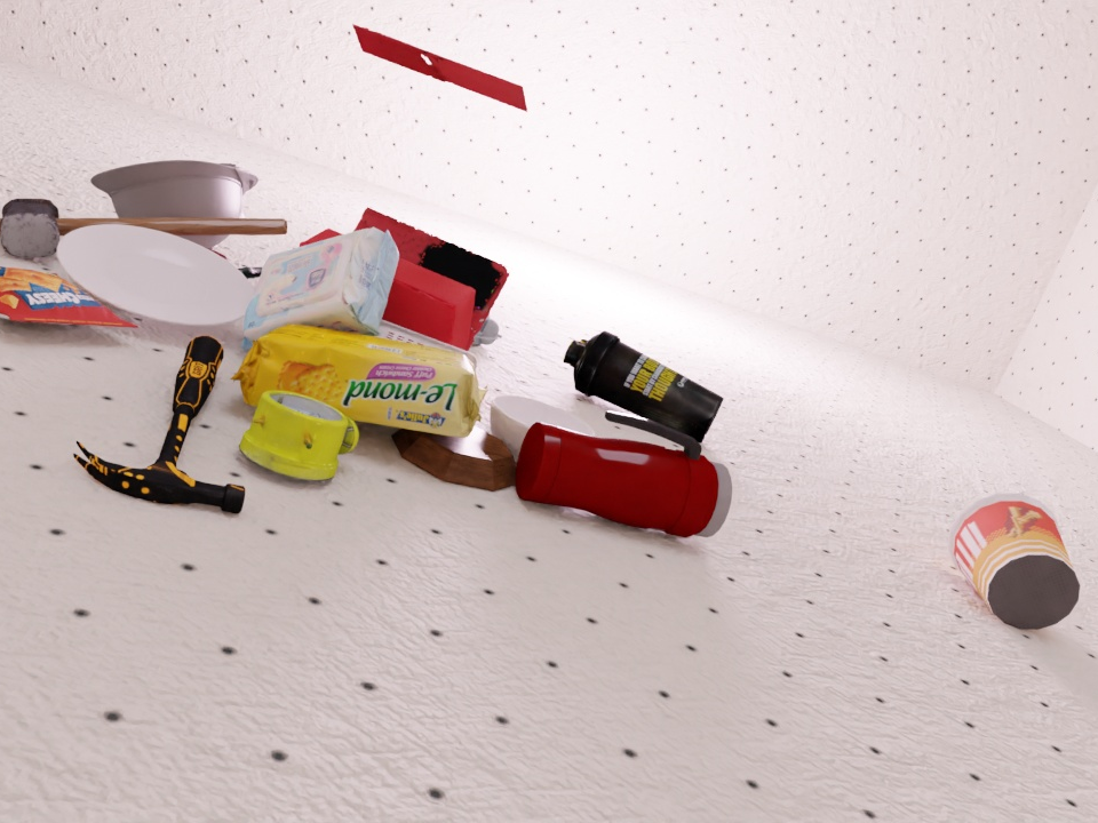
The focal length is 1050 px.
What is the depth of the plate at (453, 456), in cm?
103.5
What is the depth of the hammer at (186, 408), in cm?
88.3
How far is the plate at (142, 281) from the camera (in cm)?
114.5
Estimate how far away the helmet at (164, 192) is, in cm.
142.8
